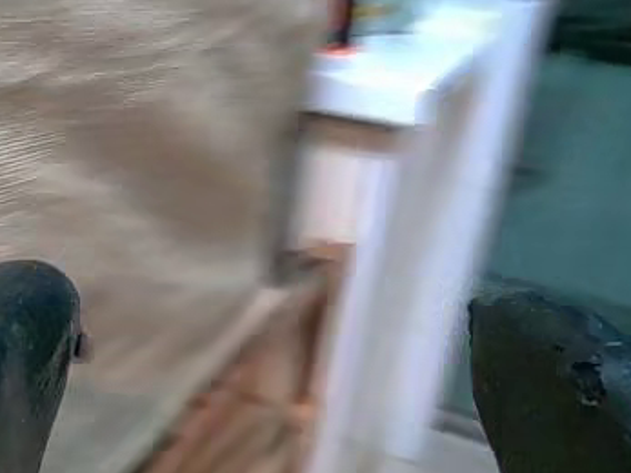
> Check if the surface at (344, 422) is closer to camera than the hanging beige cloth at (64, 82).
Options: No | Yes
No
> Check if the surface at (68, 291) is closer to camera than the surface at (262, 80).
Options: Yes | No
Yes
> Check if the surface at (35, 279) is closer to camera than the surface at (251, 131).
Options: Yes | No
Yes
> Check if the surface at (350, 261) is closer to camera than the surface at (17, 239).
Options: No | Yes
No
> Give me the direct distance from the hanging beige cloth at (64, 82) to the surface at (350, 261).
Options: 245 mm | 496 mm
496 mm
